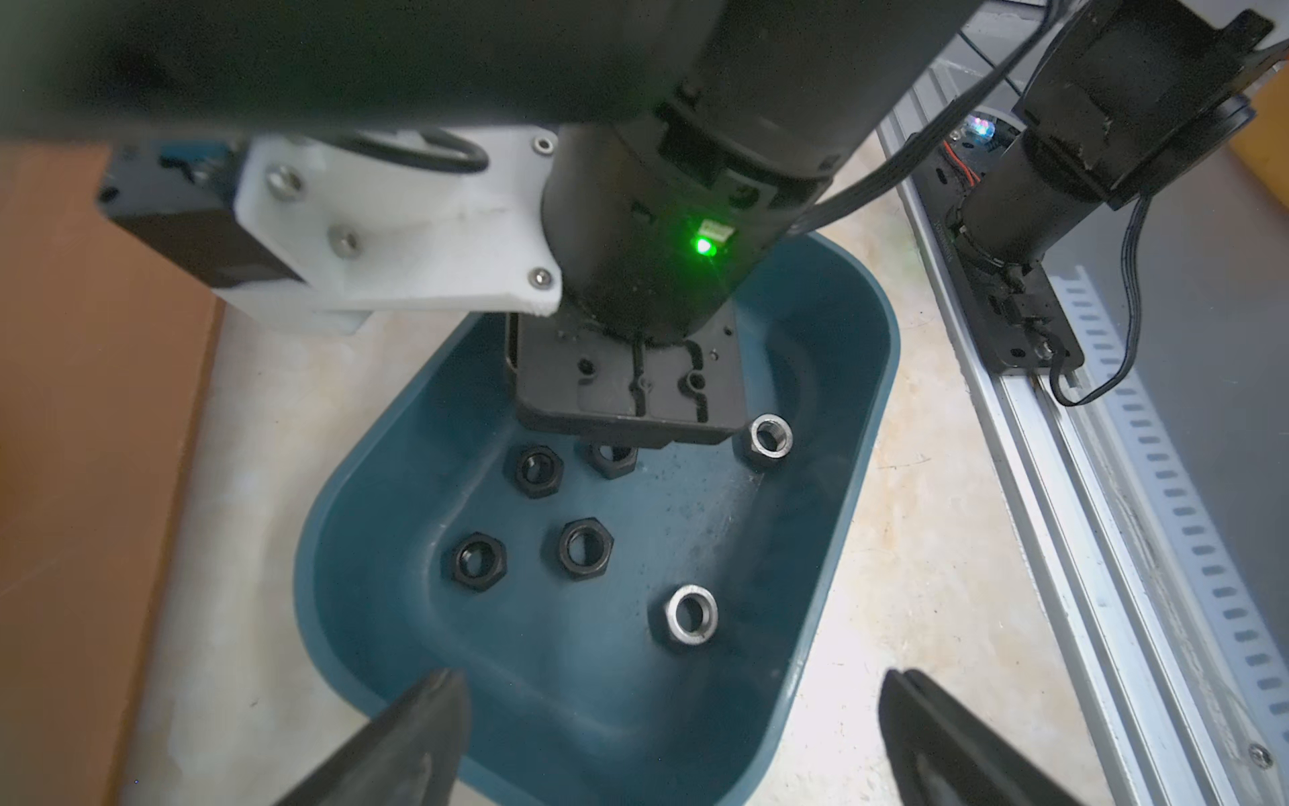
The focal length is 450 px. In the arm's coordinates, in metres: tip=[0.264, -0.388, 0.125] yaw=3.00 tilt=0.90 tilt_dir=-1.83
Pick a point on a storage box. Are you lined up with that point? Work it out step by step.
Storage box: at (557, 669)
Going straight down, the gripper lands at: (624, 664)
Error right in the image ≈ -0.029 m
Error up in the image ≈ -0.002 m
Image right, in the arm's axes = (cos(yaw), sin(yaw)) = (cos(3.00), sin(3.00)) = (-0.990, 0.141)
Image up, in the arm's axes = (-sin(yaw), cos(yaw)) = (-0.141, -0.990)
Move = error right × image right + error up × image up = -0.029 × (-0.990, 0.141) + (-0.002) × (-0.141, -0.990) = (0.029, -0.002) m
New position = tip + move = (0.264, -0.388) + (0.029, -0.002) = (0.293, -0.390) m
Length of the move = √(0.029² + (-0.002)²) = 0.029 m
Lined up (within 0.02 m)? 0.029 ≥ 0.02, so no
